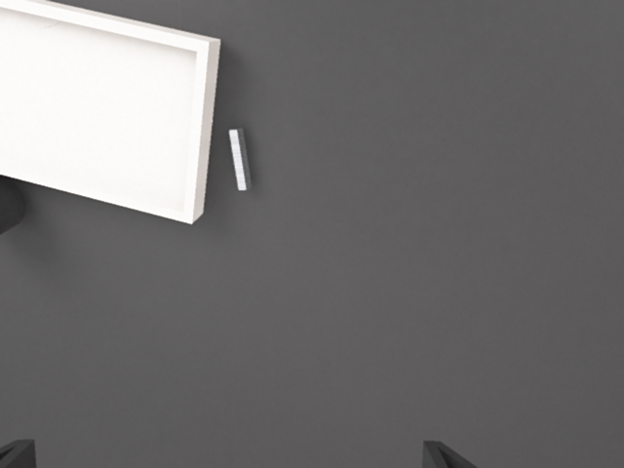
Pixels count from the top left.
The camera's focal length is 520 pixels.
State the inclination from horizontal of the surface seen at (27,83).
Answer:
Approximately 0 degrees
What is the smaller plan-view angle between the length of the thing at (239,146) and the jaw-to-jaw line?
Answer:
Approximately 83 degrees
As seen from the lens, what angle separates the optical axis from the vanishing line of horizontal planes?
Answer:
Approximately 63 degrees
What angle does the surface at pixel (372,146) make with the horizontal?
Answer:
Approximately 0 degrees
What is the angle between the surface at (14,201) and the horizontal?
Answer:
Approximately 90 degrees
